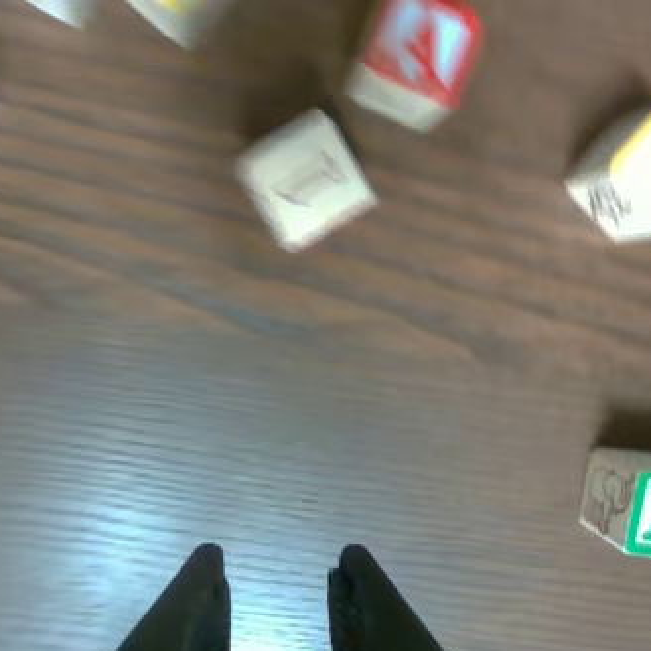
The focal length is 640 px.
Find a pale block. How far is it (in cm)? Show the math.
Pixel: (298, 170)
Edge pixels: (276, 133), (333, 228)
Span in the image = sqrt((333 - 276)**2 + (228 - 133)**2) = 111 px
Physical span ~ 3.3 cm
Depth = focal length * physical span / span in the image = 640 * 3.3 / 111 = 19.0 cm
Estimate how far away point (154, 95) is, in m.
0.218
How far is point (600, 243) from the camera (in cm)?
23.4
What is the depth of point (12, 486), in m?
0.230
